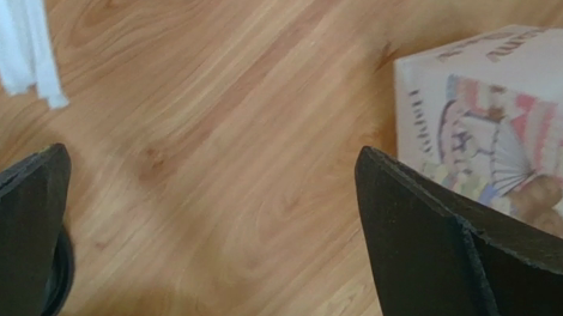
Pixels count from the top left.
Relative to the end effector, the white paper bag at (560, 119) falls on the right.
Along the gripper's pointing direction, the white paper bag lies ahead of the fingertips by 7.4 centimetres.
